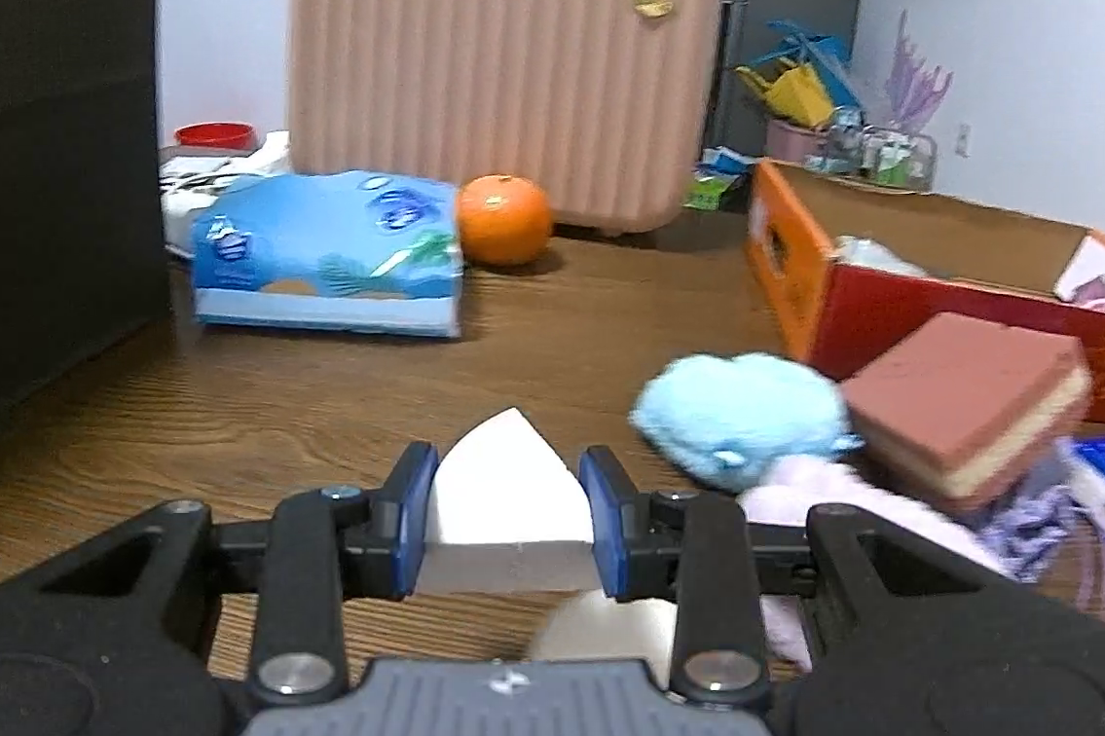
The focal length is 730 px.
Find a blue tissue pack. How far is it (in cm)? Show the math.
Pixel: (332, 255)
Opposite edges: (190, 241), (462, 259)
Size in pixels = √((462 - 190)² + (259 - 241)²) = 273 px
Actual size ≈ 13.3 cm
Depth = focal length × actual size / size in pixels = 730 × 13.3 / 273 = 35.6 cm
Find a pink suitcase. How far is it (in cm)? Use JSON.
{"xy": [497, 60], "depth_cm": 47.7}
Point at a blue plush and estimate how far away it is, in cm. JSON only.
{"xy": [741, 416], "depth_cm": 26.2}
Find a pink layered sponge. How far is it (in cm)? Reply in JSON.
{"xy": [965, 401], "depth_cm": 22.2}
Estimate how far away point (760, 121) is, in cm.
284.5
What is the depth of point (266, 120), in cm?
278.3
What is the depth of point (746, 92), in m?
2.838
